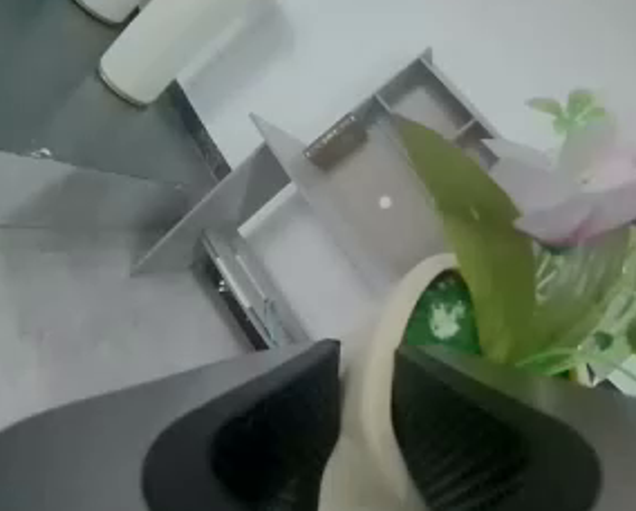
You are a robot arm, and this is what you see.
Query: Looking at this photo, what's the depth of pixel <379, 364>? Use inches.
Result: 4.4 in.
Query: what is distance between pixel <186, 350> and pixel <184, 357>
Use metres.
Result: 0.023 m.
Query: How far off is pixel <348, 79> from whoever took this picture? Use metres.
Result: 1.118 m.
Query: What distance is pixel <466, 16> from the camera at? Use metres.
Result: 0.937 m.
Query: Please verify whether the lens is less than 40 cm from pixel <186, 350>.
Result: No.
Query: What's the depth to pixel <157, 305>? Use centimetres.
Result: 102.9 cm.
